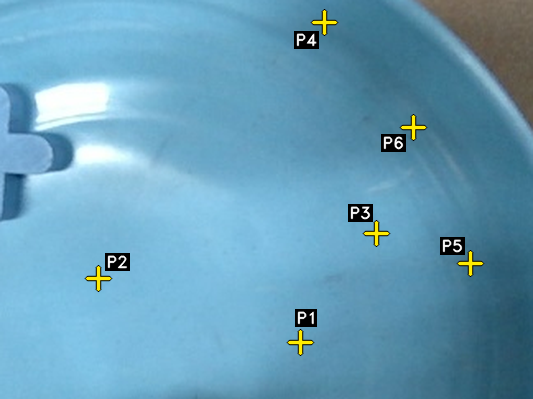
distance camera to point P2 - 5.7 in.
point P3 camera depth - 5.6 in.
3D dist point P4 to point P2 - 2.9 in.
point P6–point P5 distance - 1.2 in.
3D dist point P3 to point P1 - 1.2 in.
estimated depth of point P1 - 5.8 in.
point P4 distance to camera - 4.8 in.
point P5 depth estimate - 5.4 in.
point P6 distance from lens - 5.1 in.
